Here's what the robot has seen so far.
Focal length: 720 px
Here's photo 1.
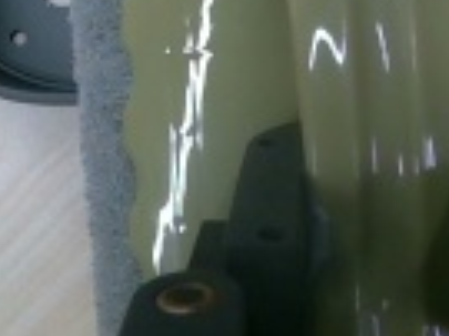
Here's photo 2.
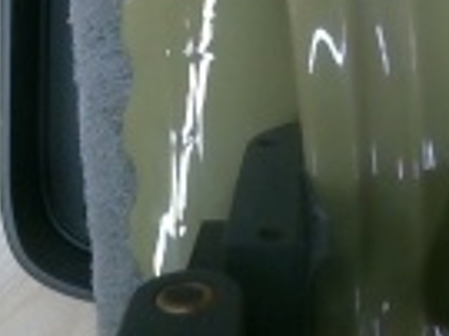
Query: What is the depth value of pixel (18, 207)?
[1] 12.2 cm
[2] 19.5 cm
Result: [2] 19.5 cm
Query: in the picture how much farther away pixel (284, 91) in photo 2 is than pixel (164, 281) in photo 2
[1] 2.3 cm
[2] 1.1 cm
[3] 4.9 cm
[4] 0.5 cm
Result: [1] 2.3 cm
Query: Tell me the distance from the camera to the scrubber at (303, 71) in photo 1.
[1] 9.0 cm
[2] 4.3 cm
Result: [1] 9.0 cm
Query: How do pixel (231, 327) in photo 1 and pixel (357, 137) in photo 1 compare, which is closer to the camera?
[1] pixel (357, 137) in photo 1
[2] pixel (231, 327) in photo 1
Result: [2] pixel (231, 327) in photo 1
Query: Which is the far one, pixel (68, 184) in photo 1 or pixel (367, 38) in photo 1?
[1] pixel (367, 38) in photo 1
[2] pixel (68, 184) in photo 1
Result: [2] pixel (68, 184) in photo 1
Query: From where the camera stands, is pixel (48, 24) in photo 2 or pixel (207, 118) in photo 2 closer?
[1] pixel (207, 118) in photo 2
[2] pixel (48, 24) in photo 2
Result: [1] pixel (207, 118) in photo 2
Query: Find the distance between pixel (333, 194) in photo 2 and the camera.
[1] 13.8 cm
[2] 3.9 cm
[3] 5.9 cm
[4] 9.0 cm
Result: [4] 9.0 cm
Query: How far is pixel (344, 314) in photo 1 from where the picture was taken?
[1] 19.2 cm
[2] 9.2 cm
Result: [2] 9.2 cm
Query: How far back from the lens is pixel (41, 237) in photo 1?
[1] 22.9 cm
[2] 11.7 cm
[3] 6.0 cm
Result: [1] 22.9 cm
